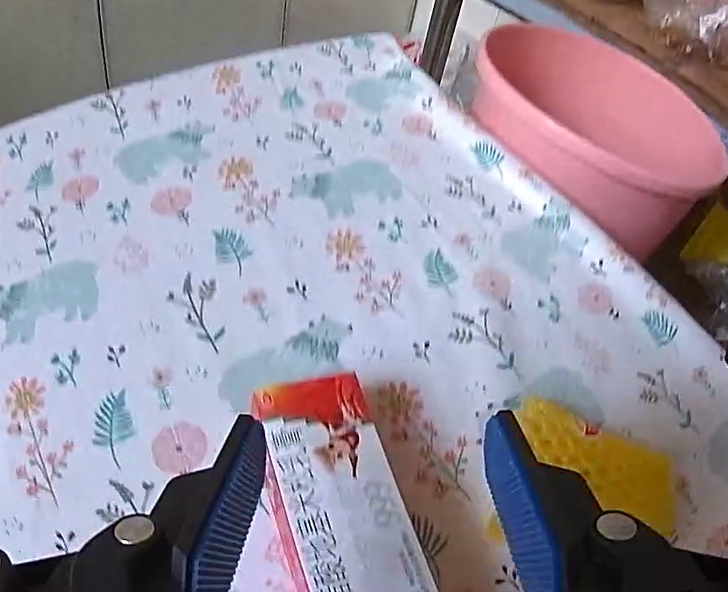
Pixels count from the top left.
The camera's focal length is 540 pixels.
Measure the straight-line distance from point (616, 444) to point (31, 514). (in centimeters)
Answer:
It comes to 24.2 cm.
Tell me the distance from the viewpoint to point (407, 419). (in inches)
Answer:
Estimated at 8.8 in.
